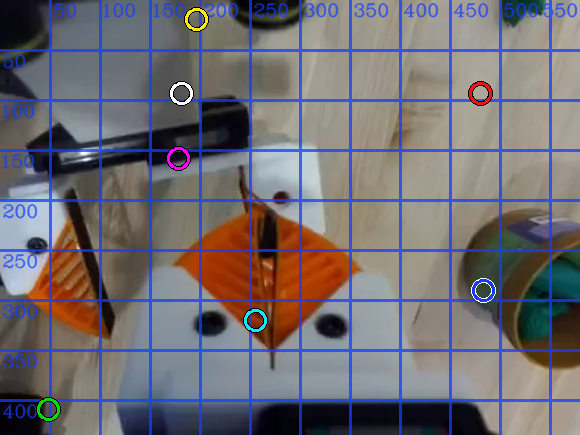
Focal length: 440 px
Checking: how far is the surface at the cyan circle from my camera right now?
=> about 0.151 m
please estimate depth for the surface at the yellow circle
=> about 0.361 m
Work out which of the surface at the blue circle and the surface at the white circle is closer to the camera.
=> the surface at the white circle
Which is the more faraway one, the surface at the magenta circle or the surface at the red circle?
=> the surface at the red circle
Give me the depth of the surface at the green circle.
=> about 0.443 m
